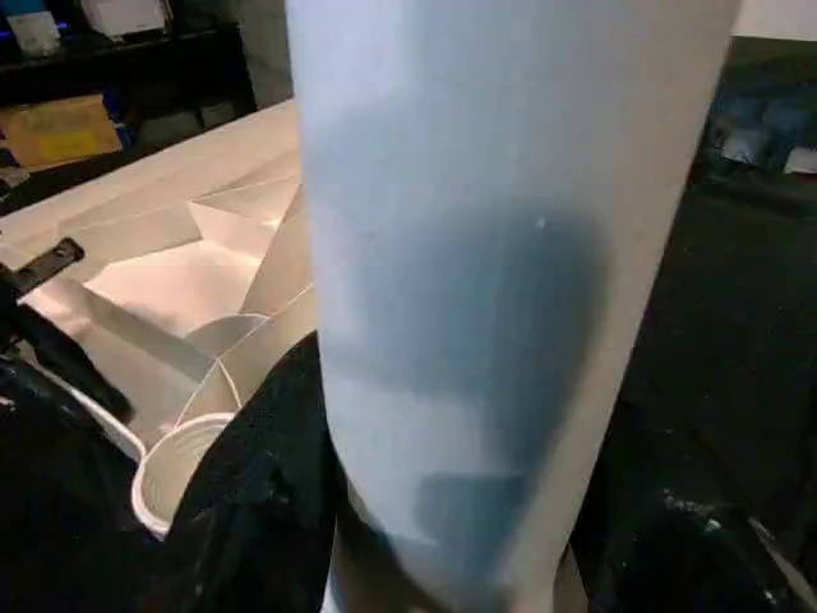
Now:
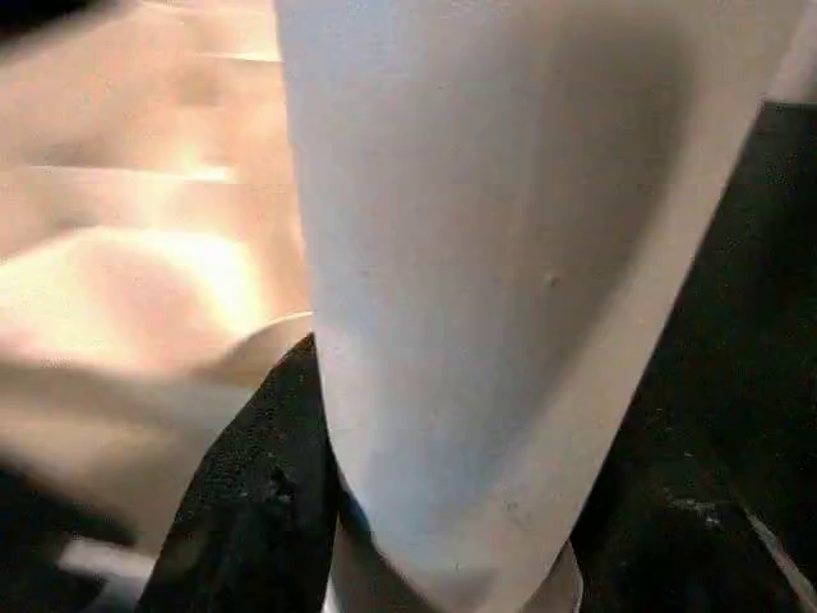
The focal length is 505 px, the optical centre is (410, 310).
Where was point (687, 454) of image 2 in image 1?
on the gripper
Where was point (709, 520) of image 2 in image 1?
on the gripper
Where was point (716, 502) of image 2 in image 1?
on the gripper
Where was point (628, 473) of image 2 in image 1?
on the gripper
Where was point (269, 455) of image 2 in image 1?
on the gripper
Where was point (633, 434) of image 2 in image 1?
on the gripper
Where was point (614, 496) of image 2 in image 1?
on the gripper
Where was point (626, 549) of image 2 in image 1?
on the gripper
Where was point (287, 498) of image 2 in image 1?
on the gripper
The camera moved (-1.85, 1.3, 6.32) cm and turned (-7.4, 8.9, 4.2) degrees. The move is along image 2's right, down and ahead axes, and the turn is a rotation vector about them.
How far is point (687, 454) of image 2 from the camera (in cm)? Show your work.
Same point in image 1: it moves with the camera, so can't triangulate
Estimated depth ≈ 6.6 cm
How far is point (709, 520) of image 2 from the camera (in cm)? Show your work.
Same point in image 1: it moves with the camera, so can't triangulate
Estimated depth ≈ 5.7 cm
